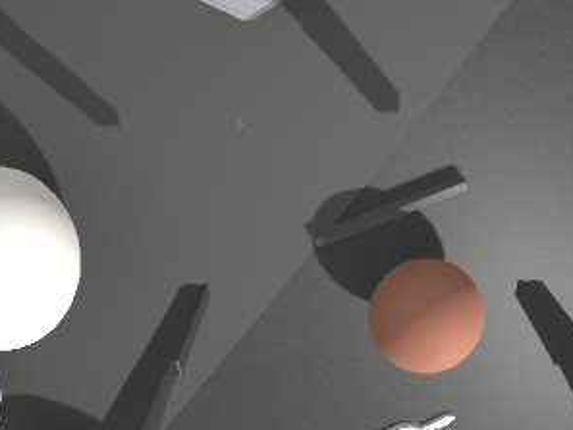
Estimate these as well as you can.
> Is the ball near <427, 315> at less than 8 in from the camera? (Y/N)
Y.
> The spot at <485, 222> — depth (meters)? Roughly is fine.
It's about 0.16 m away.
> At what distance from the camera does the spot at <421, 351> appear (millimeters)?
I'd say 137 mm.
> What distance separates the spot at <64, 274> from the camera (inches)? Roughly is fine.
I'd say 5 in.
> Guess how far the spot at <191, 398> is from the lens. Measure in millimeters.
Estimated at 213 mm.
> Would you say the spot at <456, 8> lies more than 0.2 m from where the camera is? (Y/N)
N.
